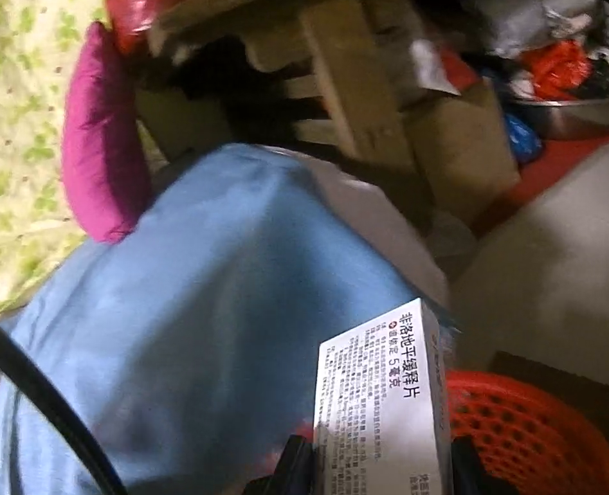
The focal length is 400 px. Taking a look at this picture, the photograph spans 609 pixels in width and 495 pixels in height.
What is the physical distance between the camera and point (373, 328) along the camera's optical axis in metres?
0.132

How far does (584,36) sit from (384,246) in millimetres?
1038

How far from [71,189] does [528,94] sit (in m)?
1.136

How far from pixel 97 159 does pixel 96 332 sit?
1.004 feet

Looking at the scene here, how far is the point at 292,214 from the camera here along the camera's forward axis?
31.5 cm

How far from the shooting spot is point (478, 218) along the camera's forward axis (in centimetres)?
88.5

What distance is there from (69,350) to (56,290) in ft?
1.009

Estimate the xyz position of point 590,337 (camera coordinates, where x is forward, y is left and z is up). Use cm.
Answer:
(52.1, -47.3, -12.8)

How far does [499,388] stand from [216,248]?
0.270m

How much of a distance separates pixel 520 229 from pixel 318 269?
0.703m

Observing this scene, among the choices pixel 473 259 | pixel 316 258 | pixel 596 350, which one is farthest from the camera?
pixel 473 259

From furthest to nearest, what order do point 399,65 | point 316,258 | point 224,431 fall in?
1. point 399,65
2. point 316,258
3. point 224,431

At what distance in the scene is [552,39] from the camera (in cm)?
80.7

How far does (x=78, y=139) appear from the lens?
545mm

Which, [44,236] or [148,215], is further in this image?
[44,236]

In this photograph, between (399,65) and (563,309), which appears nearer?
(563,309)

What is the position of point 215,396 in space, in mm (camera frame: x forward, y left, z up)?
(250, 63, -98)

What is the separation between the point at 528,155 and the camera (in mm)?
927

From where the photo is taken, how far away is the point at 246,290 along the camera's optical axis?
290 millimetres

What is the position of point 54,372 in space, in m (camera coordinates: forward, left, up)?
(0.375, 0.296, -0.120)

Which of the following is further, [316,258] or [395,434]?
[316,258]

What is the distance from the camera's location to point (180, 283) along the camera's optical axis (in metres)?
0.359

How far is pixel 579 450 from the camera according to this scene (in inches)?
6.11
